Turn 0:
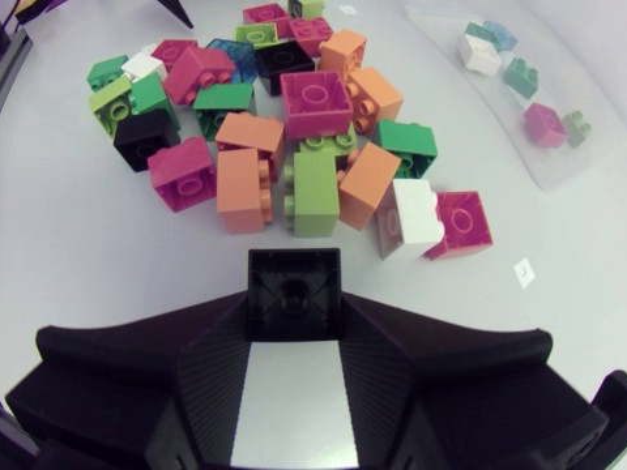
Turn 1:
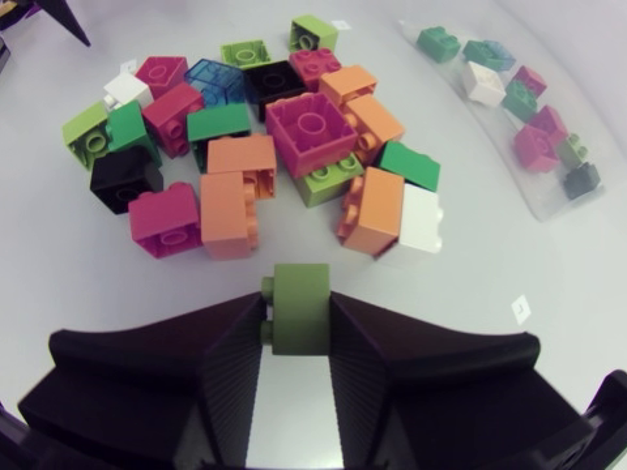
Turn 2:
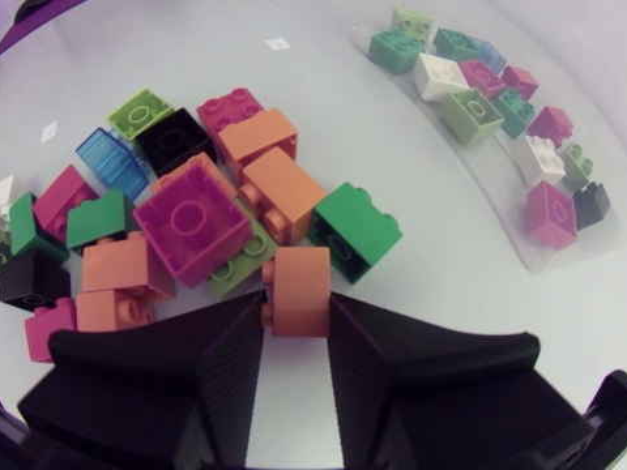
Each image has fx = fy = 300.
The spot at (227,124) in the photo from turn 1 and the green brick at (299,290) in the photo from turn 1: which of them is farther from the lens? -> the spot at (227,124) in the photo from turn 1
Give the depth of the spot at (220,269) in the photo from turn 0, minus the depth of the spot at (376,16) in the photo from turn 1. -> -10.6 centimeters
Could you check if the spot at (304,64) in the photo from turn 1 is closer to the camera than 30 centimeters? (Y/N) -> Y
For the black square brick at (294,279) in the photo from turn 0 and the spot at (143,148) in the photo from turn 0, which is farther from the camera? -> the spot at (143,148) in the photo from turn 0
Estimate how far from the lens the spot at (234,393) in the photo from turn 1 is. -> 6.2 centimeters
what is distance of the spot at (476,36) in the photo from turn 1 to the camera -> 16.2 centimeters
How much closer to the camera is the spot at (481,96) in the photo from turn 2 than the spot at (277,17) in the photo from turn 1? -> 9.7 centimeters
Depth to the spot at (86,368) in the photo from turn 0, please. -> 3.7 centimeters
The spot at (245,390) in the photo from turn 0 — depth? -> 12.6 centimeters
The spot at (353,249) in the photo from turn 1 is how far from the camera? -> 15.2 centimeters
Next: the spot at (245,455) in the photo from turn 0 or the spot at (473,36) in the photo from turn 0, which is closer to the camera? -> the spot at (245,455) in the photo from turn 0
